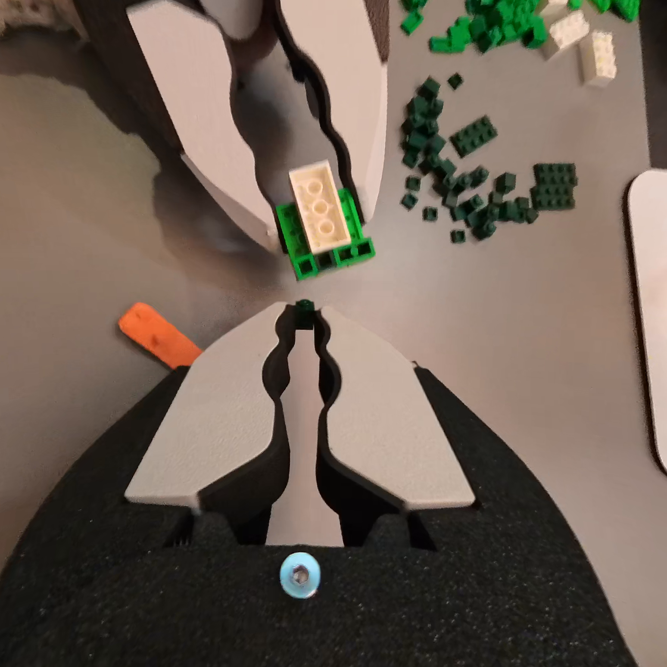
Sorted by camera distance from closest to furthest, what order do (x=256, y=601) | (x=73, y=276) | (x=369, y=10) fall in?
1. (x=256, y=601)
2. (x=369, y=10)
3. (x=73, y=276)

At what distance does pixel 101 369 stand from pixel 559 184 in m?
0.30

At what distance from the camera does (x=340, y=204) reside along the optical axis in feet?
0.44

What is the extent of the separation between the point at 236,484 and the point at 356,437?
0.03 m

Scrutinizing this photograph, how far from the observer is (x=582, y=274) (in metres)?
0.26

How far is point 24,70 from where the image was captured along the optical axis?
154 mm

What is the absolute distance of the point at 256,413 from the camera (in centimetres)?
7.8

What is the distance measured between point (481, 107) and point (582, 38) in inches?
3.95

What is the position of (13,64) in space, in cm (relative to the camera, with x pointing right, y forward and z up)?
(-15.4, 15.3, 12.8)

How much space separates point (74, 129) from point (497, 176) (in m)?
0.25

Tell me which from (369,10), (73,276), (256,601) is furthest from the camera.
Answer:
(73,276)

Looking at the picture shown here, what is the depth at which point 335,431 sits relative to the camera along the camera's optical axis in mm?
76

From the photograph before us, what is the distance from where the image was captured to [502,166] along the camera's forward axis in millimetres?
242

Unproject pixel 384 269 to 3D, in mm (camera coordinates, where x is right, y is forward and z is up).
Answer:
(28, 208, 37)

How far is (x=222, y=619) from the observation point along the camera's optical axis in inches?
1.71

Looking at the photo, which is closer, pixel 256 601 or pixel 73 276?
pixel 256 601

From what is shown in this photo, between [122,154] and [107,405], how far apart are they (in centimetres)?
12.5

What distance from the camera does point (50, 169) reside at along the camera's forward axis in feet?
0.51

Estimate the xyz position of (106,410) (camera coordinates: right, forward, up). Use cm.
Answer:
(-10.8, 15.4, -3.7)

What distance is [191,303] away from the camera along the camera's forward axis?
17.1cm

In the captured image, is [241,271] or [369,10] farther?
[241,271]
